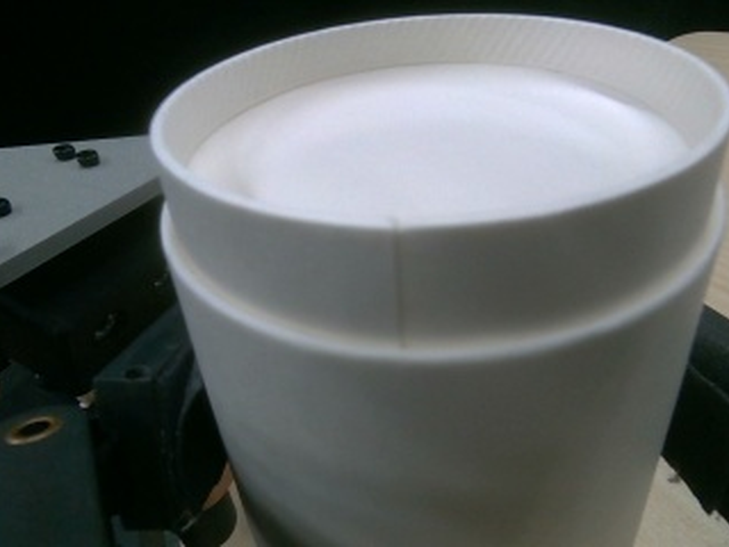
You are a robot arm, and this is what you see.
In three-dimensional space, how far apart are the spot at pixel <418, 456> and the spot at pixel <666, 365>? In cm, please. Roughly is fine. Around 3 cm
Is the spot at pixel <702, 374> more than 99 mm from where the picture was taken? Nope
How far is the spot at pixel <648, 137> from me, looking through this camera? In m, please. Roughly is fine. Around 0.07 m
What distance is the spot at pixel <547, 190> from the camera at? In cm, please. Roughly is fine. Around 6 cm
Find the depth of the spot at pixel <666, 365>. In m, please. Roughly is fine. Around 0.06 m
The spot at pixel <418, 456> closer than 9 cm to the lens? Yep
